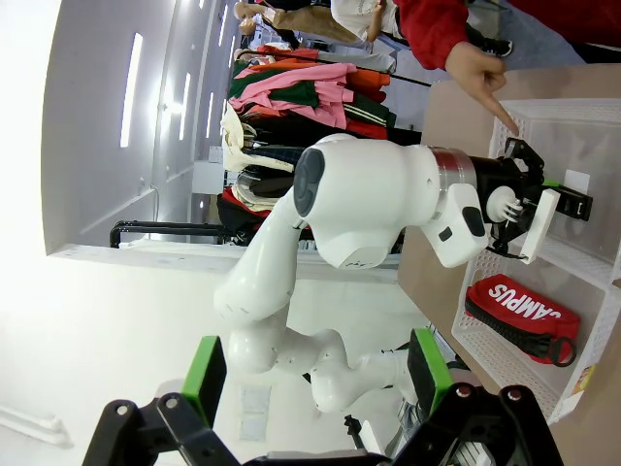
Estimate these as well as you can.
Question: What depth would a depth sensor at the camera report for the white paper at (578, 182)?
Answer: 0.405 m.

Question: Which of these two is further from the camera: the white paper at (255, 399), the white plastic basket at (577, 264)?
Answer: The white paper.

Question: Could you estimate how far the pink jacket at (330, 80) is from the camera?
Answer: 1.723 m.

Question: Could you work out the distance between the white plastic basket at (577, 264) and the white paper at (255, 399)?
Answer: 1.968 m.

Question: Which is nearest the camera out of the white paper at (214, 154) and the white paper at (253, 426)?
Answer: The white paper at (253, 426).

